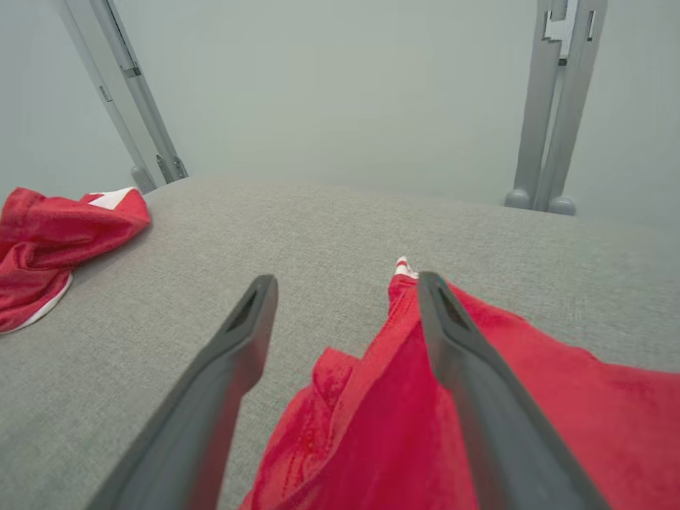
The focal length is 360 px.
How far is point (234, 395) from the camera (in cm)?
7.7
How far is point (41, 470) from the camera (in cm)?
21.0
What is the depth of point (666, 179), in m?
0.492
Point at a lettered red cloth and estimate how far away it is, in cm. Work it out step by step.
Position in the image: (58, 231)
Edges: (0, 217), (65, 291)
Span in pixels = √((65 - 0)² + (291 - 217)²) = 98 px
True span ≈ 8.7 cm
Distance = focal length × true span / span in pixels = 360 × 8.7 / 98 = 32.0 cm
